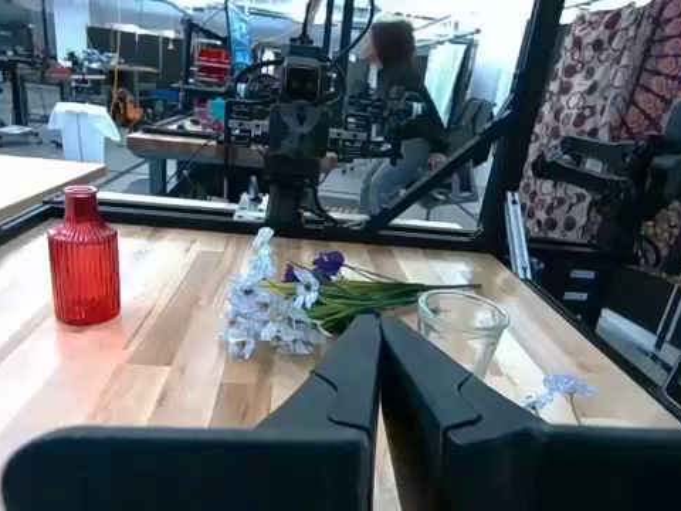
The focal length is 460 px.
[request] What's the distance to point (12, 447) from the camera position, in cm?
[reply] 29.7
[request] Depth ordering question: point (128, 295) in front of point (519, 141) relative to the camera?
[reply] Yes.
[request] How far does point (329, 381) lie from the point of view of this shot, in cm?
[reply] 7.1
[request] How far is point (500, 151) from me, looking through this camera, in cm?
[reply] 76.8
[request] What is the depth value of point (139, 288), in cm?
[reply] 52.9
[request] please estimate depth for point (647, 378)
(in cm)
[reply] 45.3
